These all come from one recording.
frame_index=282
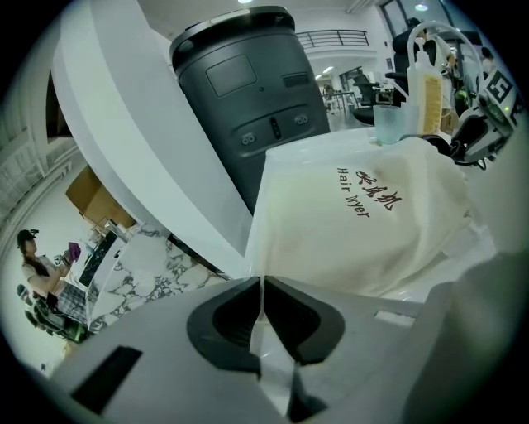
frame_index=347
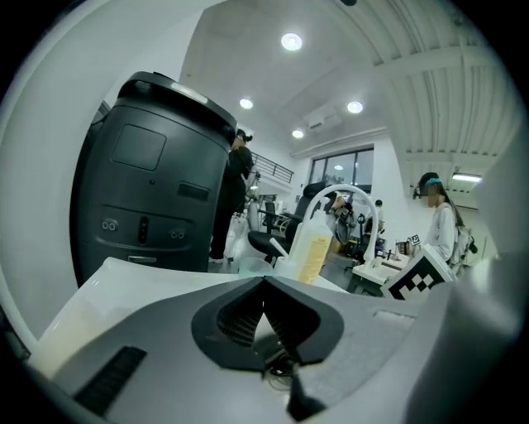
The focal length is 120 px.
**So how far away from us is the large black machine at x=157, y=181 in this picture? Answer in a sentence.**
The range from the camera to the large black machine at x=157, y=181 is 0.316 metres.

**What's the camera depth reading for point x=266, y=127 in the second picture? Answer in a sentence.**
The depth of point x=266, y=127 in the second picture is 5.234 metres.

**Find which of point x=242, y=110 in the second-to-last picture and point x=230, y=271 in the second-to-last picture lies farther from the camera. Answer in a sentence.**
Comparing point x=242, y=110 in the second-to-last picture with point x=230, y=271 in the second-to-last picture, the object at greater depth is point x=230, y=271 in the second-to-last picture.

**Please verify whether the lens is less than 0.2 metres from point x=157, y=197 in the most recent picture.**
No

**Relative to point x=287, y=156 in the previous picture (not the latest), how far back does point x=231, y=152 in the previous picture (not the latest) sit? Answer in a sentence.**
The front-to-back separation from point x=287, y=156 in the previous picture (not the latest) back to point x=231, y=152 in the previous picture (not the latest) is 0.152 metres.

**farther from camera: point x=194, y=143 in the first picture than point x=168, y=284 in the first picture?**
No

